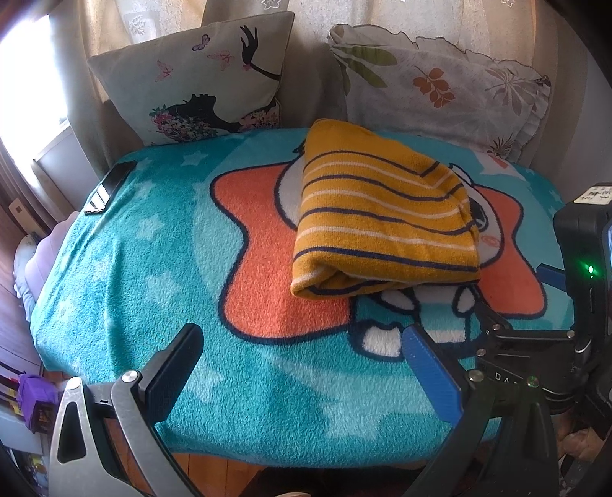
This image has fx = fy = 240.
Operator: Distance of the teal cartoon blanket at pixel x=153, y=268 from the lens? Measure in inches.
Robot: 10.2 in.
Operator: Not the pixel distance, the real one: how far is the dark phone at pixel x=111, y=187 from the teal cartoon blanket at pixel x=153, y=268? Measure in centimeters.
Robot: 29.6 cm.
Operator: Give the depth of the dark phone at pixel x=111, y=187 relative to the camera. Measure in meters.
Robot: 0.366 m.
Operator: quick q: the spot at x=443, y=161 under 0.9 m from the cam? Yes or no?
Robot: Yes.
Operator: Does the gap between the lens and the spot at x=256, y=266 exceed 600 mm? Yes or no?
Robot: No.
